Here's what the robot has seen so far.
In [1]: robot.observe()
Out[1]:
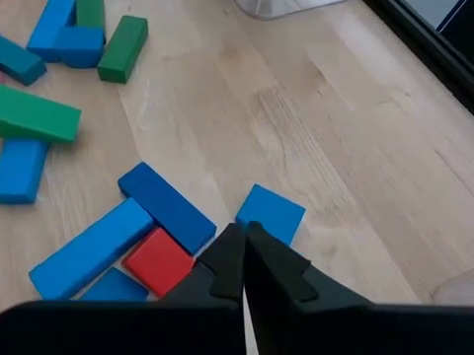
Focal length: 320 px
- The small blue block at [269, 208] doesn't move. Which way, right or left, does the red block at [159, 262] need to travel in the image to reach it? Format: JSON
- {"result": "right"}
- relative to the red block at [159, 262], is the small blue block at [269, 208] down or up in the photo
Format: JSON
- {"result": "up"}
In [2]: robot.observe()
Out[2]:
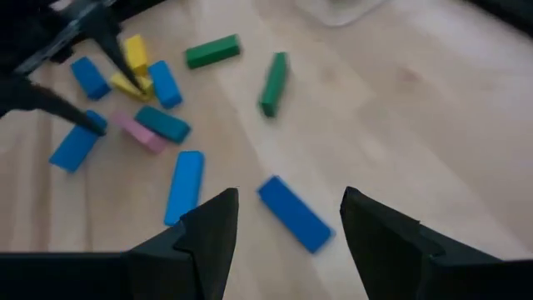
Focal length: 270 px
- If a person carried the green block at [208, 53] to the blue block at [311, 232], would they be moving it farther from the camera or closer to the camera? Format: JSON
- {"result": "closer"}
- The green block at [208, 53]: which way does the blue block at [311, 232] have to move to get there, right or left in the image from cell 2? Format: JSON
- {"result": "left"}
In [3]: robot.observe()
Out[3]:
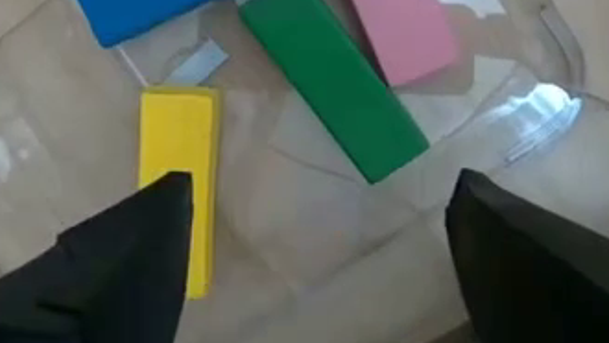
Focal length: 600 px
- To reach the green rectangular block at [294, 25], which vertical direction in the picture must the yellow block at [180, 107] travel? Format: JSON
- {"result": "up"}
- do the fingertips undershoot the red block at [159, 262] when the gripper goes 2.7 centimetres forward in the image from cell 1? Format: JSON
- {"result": true}
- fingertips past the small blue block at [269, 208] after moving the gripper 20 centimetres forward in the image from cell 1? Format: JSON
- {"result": true}
